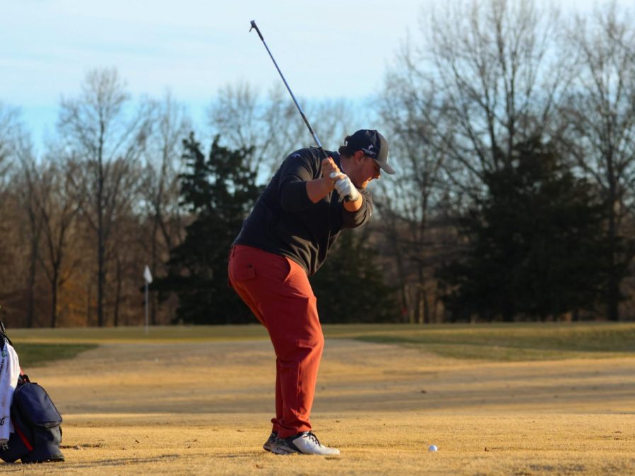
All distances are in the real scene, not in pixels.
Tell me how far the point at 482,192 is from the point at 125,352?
1079 inches

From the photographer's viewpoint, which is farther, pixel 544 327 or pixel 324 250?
pixel 544 327

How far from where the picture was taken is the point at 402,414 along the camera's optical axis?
452 inches

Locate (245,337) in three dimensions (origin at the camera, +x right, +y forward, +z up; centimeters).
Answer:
(-182, 2587, -253)

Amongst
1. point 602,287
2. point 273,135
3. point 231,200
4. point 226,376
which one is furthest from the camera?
point 273,135

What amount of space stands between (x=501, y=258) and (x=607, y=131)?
841 cm

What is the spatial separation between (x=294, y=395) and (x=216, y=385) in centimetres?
1314

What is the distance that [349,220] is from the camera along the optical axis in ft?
18.9

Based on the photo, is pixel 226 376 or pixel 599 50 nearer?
pixel 226 376

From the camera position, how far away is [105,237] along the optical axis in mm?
59581

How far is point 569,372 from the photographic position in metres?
19.5

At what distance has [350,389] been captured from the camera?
57.9 feet

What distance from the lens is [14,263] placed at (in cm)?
6165

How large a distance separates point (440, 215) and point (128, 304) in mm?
24360

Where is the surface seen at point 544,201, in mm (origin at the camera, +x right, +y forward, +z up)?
(9873, 43808, 1580)

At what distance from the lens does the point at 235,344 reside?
22979 millimetres

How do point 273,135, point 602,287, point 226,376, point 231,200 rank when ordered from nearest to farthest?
point 226,376 → point 602,287 → point 231,200 → point 273,135

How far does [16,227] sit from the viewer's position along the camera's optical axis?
63.2 m

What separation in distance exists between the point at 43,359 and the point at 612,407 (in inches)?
464

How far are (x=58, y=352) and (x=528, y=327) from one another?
12776 millimetres

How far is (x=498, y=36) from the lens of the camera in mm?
46743

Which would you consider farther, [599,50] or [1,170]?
[1,170]

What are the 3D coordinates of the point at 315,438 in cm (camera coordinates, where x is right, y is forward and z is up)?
(-1, 579, -114)
